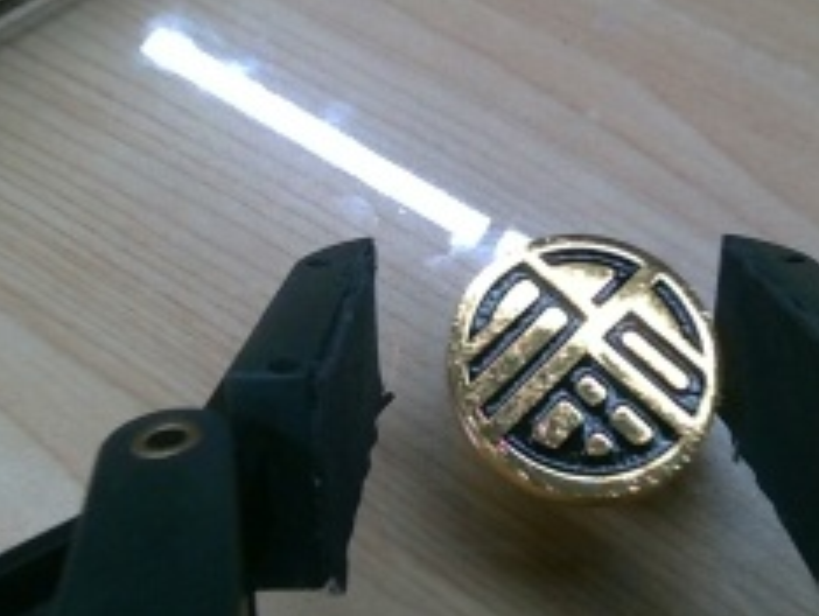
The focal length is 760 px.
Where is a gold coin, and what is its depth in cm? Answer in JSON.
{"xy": [582, 362], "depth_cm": 9.3}
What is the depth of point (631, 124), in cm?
14.2
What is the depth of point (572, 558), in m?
0.108
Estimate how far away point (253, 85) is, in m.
0.143
